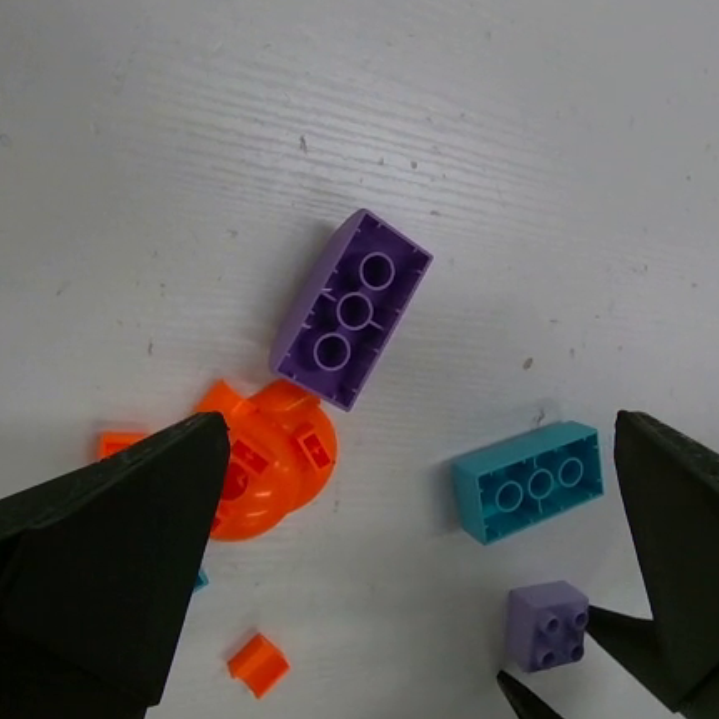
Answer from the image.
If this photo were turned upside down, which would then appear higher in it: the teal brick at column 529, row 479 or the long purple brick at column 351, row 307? the teal brick
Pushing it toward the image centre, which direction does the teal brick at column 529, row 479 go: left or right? left
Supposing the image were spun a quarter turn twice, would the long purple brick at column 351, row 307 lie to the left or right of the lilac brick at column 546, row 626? right
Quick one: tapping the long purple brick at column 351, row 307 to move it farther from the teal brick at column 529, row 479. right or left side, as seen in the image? right
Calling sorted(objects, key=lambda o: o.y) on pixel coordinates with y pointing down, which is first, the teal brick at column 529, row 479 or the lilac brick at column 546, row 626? the teal brick
